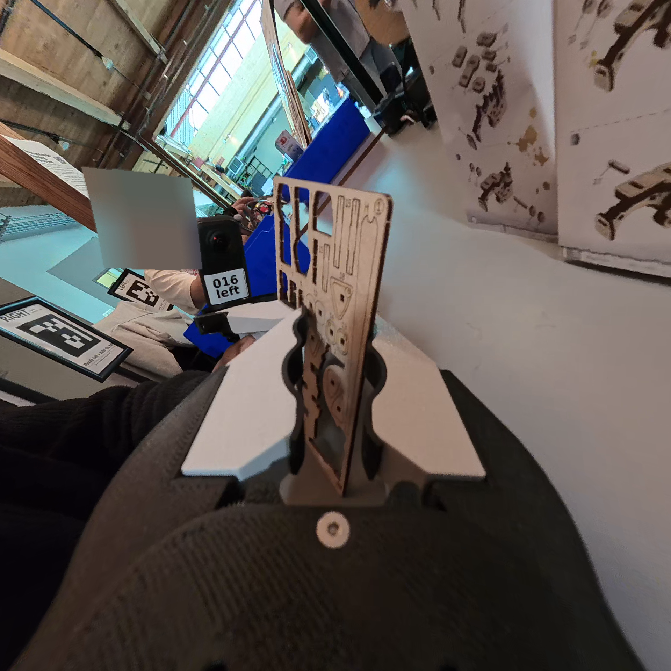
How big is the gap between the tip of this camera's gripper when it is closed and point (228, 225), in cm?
17.3

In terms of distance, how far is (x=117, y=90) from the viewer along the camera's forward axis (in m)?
4.402

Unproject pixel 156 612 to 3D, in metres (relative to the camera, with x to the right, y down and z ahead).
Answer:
(-0.026, 0.040, 0.041)

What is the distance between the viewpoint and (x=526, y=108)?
128mm

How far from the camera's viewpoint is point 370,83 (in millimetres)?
1323

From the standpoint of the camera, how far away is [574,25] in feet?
0.325

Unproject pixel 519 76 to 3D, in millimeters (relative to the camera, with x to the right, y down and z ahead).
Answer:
(80, -113, 123)

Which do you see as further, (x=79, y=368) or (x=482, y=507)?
(x=79, y=368)

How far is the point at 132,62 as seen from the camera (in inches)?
169.34

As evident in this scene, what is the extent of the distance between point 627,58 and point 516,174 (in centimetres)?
6.5

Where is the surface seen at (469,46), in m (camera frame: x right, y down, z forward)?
(0.065, -0.140, 0.136)

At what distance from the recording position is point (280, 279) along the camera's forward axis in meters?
0.168

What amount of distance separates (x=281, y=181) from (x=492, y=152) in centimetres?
12.2

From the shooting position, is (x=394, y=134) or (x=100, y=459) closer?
(x=100, y=459)

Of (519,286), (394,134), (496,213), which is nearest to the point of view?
(519,286)

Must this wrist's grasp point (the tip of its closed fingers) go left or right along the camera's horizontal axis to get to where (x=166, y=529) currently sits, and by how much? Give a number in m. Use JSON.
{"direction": "left", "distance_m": 0.032}

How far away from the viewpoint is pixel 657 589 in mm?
76

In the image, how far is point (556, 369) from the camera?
0.123m

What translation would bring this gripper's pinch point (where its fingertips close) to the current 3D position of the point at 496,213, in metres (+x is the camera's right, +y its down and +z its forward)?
(0.108, -0.067, 0.036)

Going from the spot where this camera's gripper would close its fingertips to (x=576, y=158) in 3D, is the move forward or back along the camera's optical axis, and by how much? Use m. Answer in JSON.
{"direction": "back", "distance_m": 0.034}

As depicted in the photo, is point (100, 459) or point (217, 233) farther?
point (100, 459)

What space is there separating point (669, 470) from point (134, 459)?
14.9 cm

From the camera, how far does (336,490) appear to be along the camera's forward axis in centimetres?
17.2

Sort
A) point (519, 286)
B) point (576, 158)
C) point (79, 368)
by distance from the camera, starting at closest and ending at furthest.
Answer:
point (576, 158) < point (519, 286) < point (79, 368)

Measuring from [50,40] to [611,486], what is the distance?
549.4cm

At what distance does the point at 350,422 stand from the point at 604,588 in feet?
0.308

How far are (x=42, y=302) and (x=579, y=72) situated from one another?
1.283 meters
